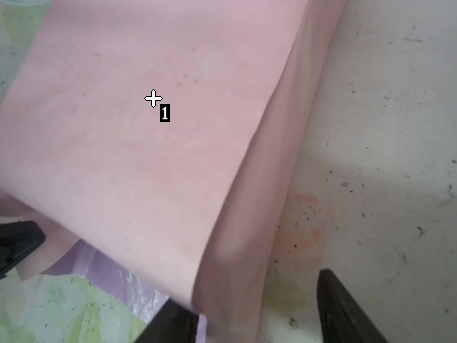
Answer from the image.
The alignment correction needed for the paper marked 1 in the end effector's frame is 3.7 centimetres to the left and 6.8 centimetres up.
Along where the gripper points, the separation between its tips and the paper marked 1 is 2.0 centimetres.
